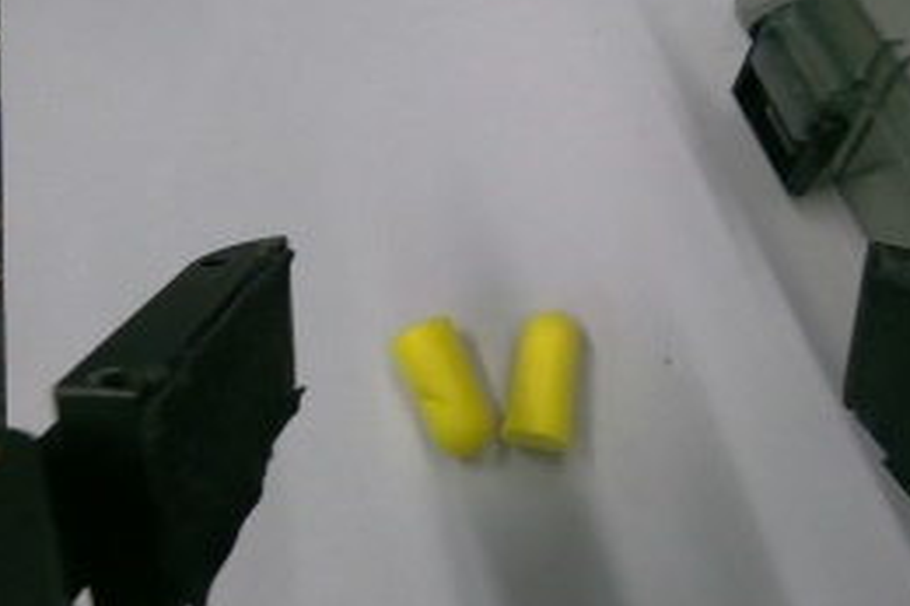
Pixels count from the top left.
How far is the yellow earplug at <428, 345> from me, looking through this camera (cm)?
14.0 cm
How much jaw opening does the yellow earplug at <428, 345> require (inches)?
0.5 in
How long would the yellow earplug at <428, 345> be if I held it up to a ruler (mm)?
25 mm
